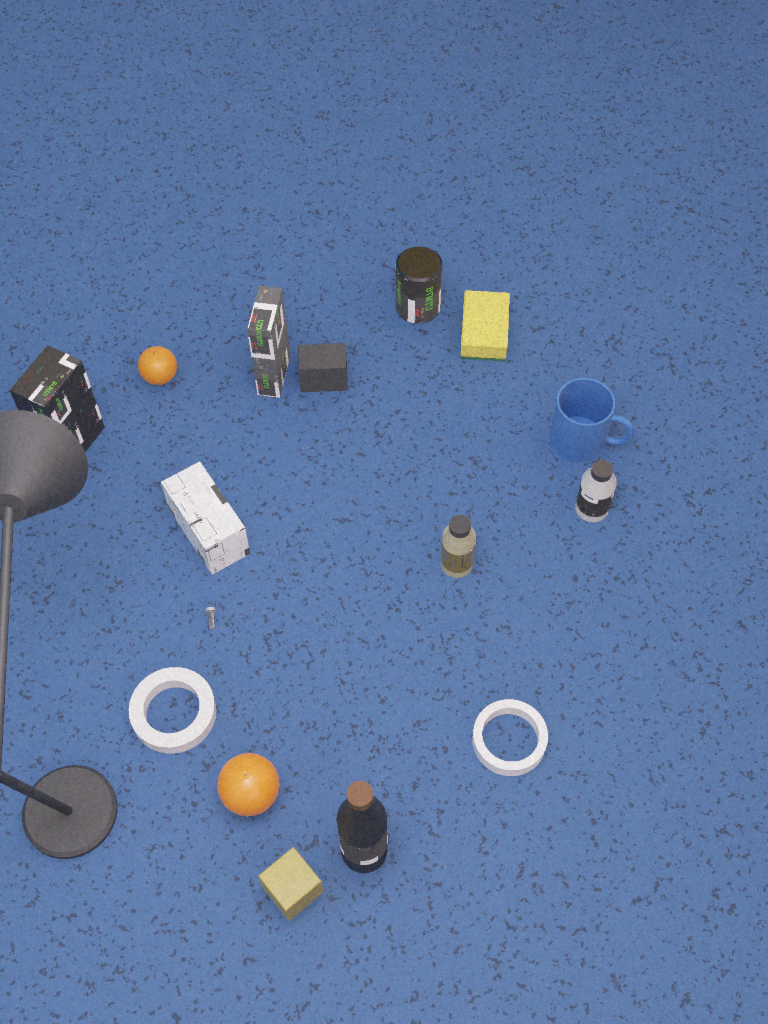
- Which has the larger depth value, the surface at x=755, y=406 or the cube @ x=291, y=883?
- The surface at x=755, y=406
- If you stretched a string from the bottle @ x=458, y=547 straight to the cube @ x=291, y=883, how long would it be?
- 1.7ft
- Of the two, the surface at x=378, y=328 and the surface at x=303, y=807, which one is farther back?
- The surface at x=378, y=328
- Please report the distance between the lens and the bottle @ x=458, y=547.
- 5.7ft
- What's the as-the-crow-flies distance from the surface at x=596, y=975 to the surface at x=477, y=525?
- 2.1ft
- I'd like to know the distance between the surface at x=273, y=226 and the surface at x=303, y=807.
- 3.4ft
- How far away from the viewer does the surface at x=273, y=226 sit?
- 7.1ft
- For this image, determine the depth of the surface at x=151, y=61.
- 7.8ft
